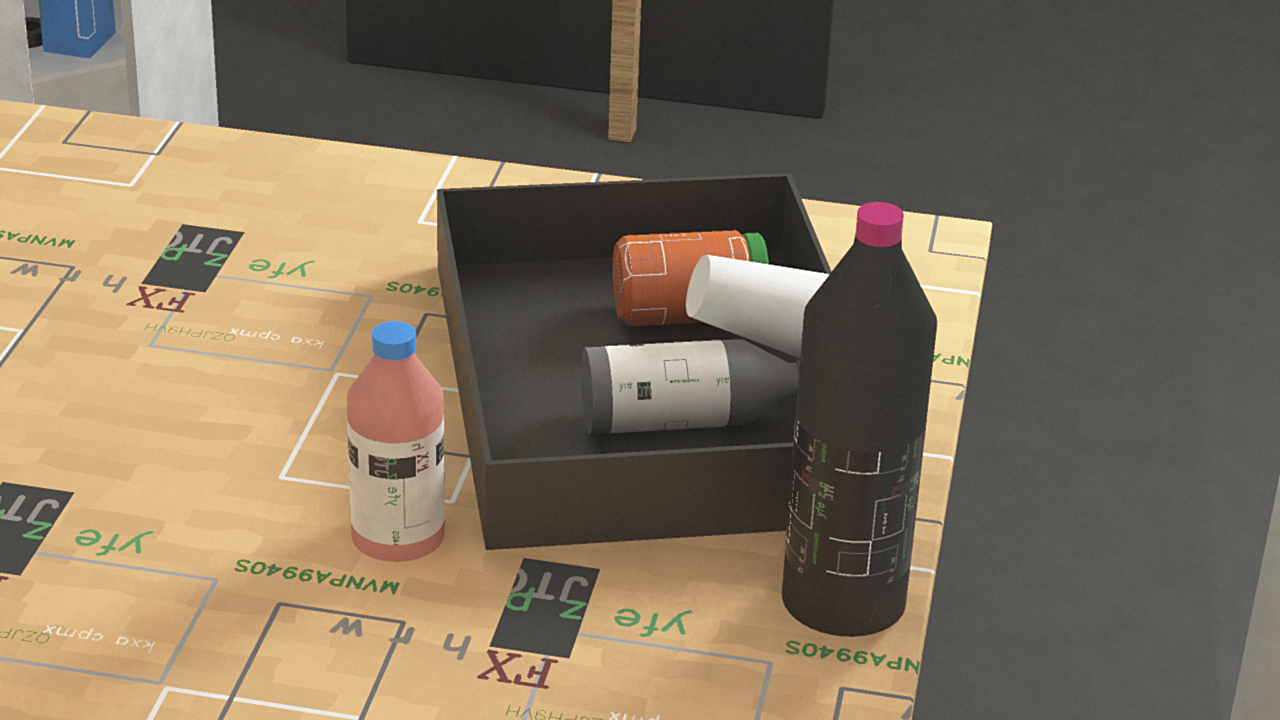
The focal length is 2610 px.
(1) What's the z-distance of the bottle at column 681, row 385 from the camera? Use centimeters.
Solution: 196
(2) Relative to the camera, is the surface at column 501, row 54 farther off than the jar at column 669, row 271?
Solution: yes
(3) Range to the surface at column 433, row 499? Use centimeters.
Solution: 185
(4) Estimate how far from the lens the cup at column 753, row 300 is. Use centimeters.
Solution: 198
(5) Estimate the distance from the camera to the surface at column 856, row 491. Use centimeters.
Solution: 174
